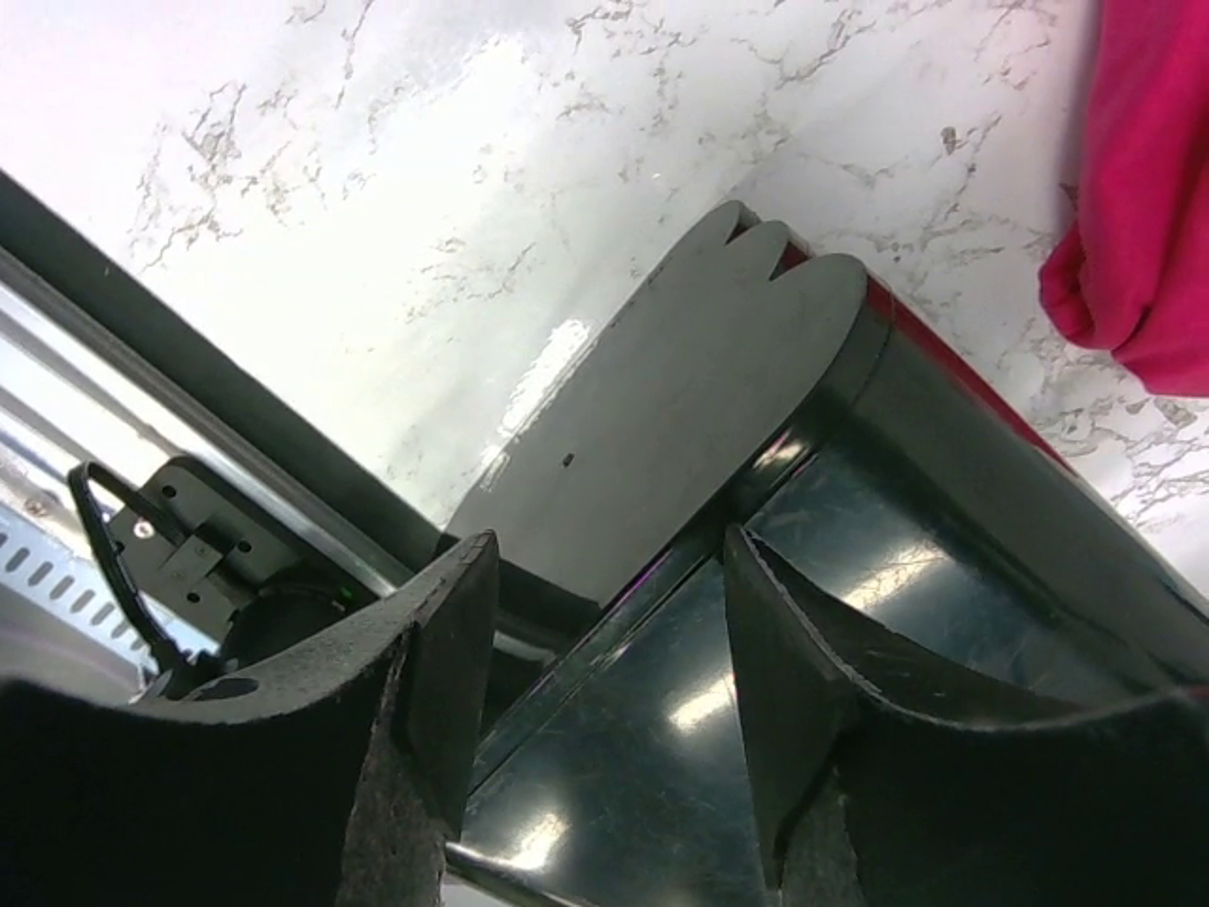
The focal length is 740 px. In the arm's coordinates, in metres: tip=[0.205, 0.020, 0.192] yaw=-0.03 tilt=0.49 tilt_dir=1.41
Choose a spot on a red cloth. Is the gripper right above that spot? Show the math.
Red cloth: pixel (1126, 274)
Going straight down, the gripper lands at: (581, 335)
Offset right in the image: about 0.206 m
Offset up in the image: about 0.031 m
Image right, in the arm's axes = (cos(yaw), sin(yaw)) = (cos(-0.03), sin(-0.03)) = (1.000, -0.030)
Image up, in the arm's axes = (-sin(yaw), cos(yaw)) = (0.030, 1.000)
Move = offset right * image right + offset up * image up = 0.206 * (1.000, -0.030) + 0.031 * (0.030, 1.000) = (0.207, 0.025) m
Target = tip + move = (0.205, 0.020) + (0.207, 0.025) = (0.412, 0.045) m
Distance to move = sqrt(0.207^2 + 0.025^2) = 0.209 m
Lined up (within 0.02 m)? 0.209 >= 0.02, so no
